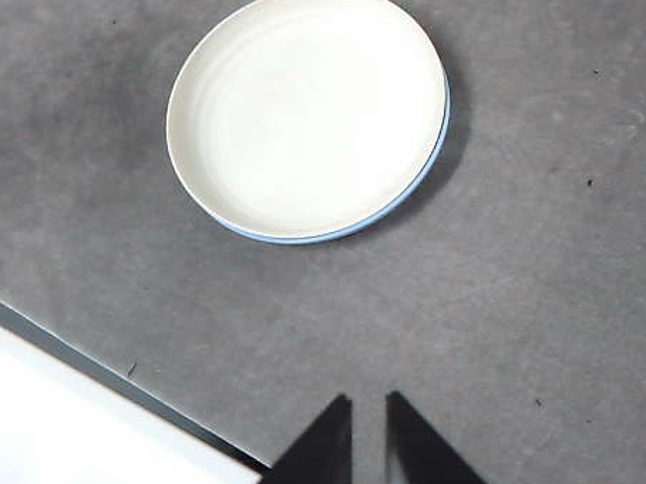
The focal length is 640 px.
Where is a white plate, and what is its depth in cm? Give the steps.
Pixel: (308, 111)
Edge pixels: (209, 213), (409, 14)
Span in pixels = √((409 - 209)² + (213 - 14)²) = 282 px
Real span ≈ 20.0 cm
Depth = focal length × real span / span in pixels = 640 × 20.0 / 282 = 45.4 cm
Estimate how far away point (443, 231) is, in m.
0.428
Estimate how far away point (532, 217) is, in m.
0.419
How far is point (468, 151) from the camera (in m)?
0.448
